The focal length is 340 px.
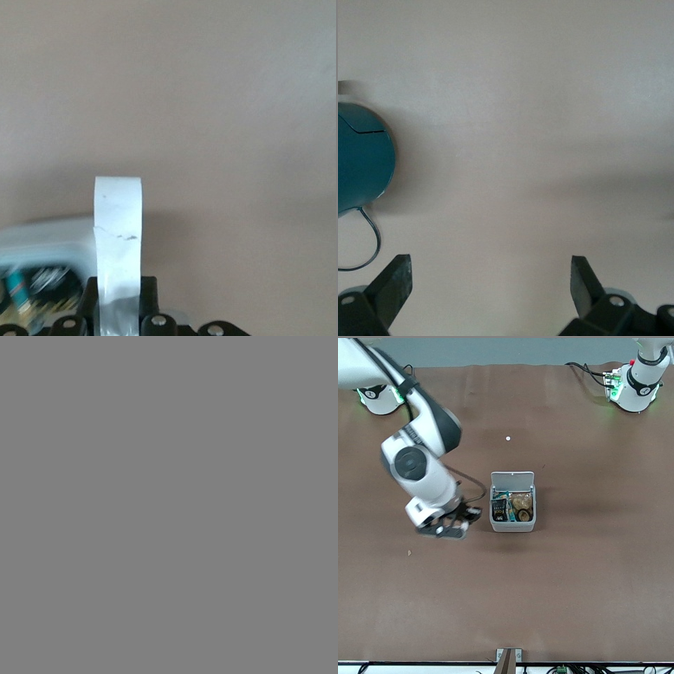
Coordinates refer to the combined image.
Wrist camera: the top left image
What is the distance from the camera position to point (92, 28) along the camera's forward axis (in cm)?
32.6

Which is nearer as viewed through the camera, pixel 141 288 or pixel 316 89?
pixel 141 288

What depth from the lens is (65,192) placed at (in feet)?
1.140

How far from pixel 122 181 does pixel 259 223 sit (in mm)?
228

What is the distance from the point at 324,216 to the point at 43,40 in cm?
32.6

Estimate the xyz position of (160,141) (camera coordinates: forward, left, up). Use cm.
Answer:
(33.3, 0.8, 2.6)

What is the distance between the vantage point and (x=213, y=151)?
1.083 ft

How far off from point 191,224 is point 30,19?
0.866 ft

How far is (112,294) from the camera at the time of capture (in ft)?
0.452

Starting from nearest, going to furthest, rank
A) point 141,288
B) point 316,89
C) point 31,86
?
point 141,288
point 316,89
point 31,86

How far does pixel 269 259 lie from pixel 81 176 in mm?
208

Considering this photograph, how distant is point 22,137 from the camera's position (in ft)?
1.130

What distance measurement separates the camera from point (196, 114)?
1.073 ft

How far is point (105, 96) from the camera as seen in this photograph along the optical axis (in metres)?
0.333

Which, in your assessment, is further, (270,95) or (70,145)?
(70,145)

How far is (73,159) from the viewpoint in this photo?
1.124ft

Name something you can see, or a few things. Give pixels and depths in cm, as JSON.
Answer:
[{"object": "white paper strip", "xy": [117, 240], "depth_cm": 13.7}]

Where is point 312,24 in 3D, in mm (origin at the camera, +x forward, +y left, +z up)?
(309, -128, 128)
